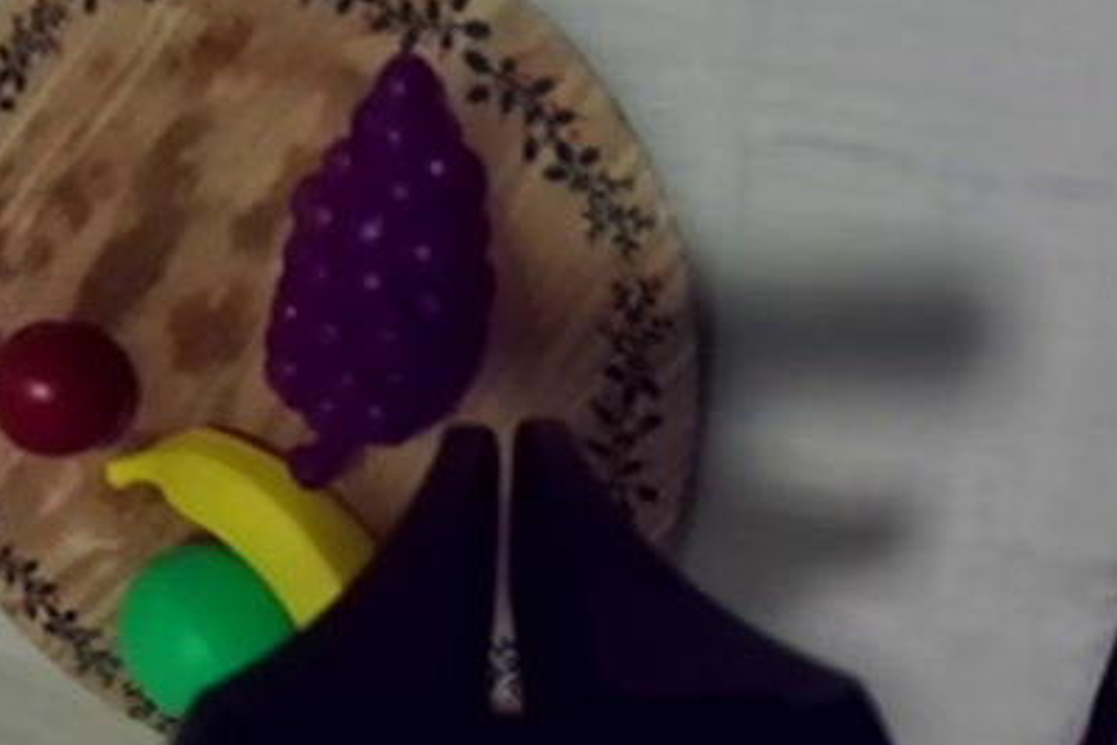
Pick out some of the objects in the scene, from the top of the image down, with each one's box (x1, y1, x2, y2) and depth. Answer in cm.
- purple grape bunch: [266, 53, 496, 487], 31.6 cm
- yellow banana: [106, 429, 375, 627], 34.4 cm
- green ball: [120, 543, 294, 717], 33.3 cm

